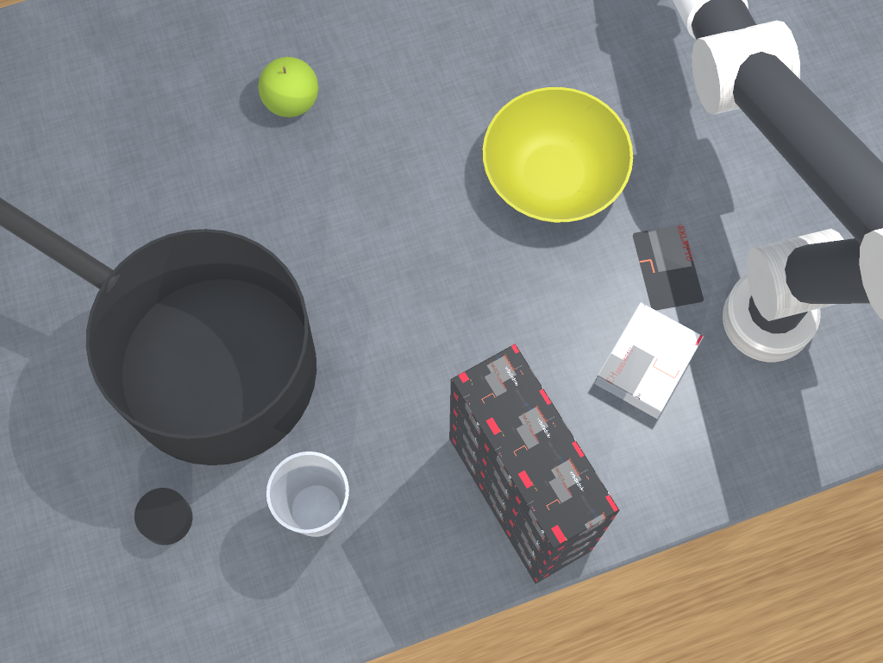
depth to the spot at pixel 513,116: 1.3 metres.
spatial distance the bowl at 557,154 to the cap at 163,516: 0.5 metres.
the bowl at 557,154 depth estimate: 1.3 metres.
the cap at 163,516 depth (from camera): 1.2 metres.
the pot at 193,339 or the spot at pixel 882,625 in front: The pot at 193,339.
